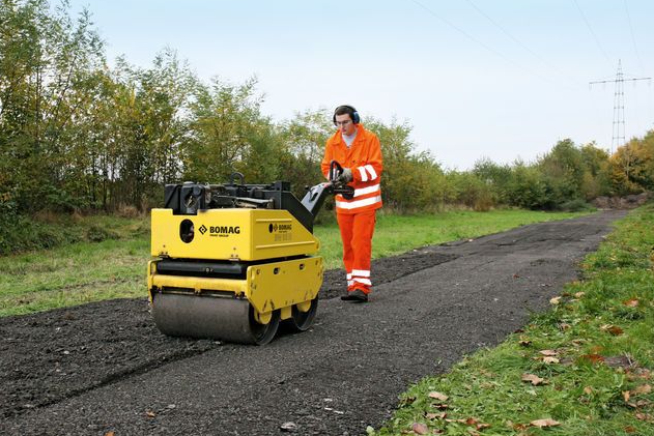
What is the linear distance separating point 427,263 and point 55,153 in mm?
9146

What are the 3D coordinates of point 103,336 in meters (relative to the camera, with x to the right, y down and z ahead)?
(-1.91, 1.01, 5.09)

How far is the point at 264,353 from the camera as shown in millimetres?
4607

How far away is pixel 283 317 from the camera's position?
5.17m

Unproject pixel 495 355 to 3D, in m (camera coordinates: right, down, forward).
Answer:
(1.27, 1.04, 4.49)

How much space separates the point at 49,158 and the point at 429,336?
11.5 metres

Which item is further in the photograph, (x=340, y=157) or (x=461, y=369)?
(x=340, y=157)

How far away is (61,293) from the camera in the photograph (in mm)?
7645

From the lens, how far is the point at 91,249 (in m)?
13.1

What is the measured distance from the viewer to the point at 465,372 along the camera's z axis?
4148 mm

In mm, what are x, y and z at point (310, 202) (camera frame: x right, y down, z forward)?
(-164, -154, 5926)

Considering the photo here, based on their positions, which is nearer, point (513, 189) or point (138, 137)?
point (138, 137)

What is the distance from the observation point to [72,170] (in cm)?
1498

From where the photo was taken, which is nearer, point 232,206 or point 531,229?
point 232,206

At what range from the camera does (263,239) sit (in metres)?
4.78

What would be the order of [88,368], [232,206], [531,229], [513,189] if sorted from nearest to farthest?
[88,368], [232,206], [531,229], [513,189]

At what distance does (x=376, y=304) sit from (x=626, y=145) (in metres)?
61.7

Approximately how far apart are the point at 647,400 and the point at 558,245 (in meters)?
10.9

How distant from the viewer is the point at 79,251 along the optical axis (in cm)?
1279

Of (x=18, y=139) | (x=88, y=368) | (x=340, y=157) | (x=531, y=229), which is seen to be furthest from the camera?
(x=531, y=229)

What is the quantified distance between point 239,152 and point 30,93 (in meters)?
6.90

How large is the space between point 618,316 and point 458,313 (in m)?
1.48

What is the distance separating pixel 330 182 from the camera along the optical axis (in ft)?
20.8
